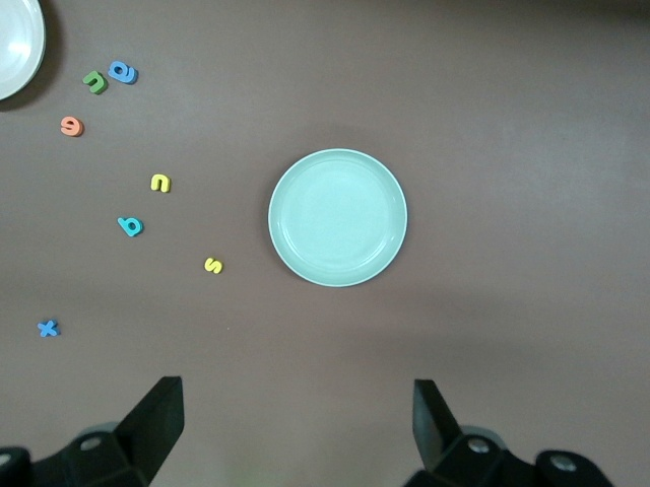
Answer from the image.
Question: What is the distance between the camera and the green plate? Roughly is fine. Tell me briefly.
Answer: Close to 58 cm.

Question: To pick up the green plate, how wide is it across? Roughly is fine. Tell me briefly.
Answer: Approximately 20 cm.

